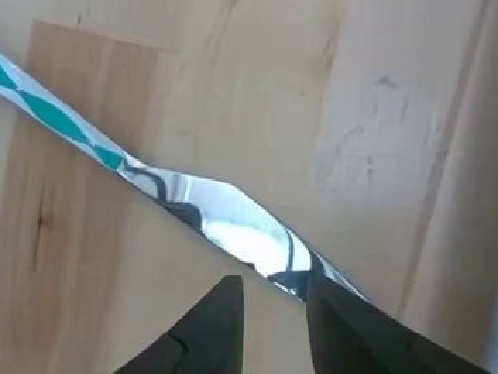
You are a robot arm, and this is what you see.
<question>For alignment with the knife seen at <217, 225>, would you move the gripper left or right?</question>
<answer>Left</answer>
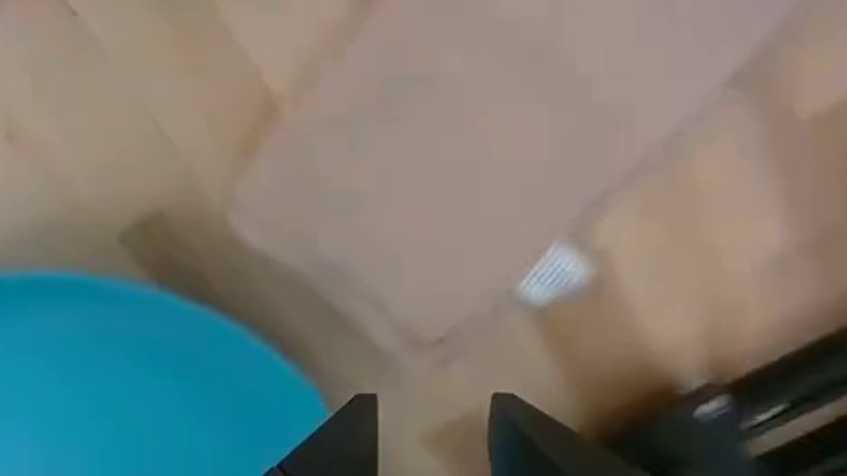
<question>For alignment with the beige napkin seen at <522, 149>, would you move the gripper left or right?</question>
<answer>Right</answer>
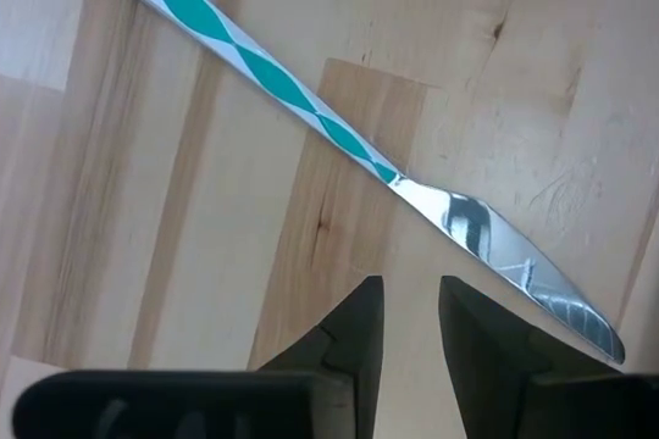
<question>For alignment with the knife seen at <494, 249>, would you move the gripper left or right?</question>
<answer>Right</answer>
